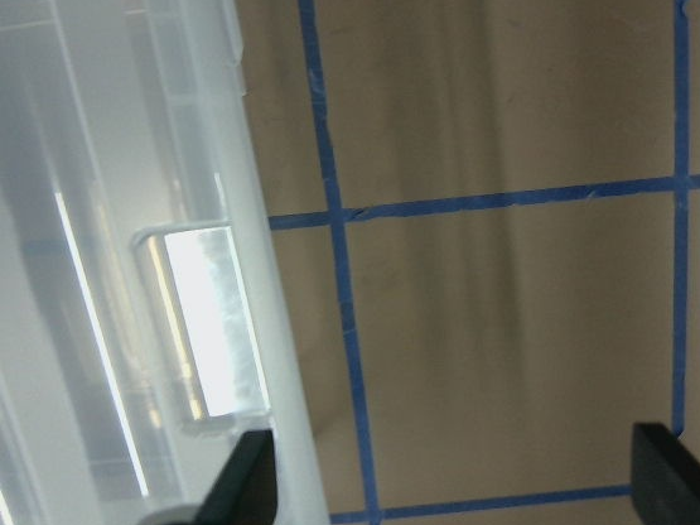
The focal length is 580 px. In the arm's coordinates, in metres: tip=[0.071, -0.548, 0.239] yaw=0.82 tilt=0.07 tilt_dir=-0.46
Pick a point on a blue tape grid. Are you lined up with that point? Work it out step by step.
Blue tape grid: pixel (679, 183)
Spot straight below the gripper: (417, 256)
Offset right in the picture ~ 0.179 m
Offset up in the picture ~ 0.048 m
Picture right, in the arm's axes = (cos(yaw), sin(yaw)) = (cos(0.82), sin(0.82)) = (0.682, 0.731)
Picture up, in the arm's axes = (-sin(yaw), cos(yaw)) = (-0.731, 0.682)
Move = offset right * picture right + offset up * picture up = 0.179 * (0.682, 0.731) + 0.048 * (-0.731, 0.682) = (0.087, 0.164) m
Target = tip + move = (0.071, -0.548) + (0.087, 0.164) = (0.158, -0.384) m
Length of the move = sqrt(0.087**2 + 0.164**2) = 0.186 m
Lined up (within 0.02 m)? 0.186 >= 0.02, so no
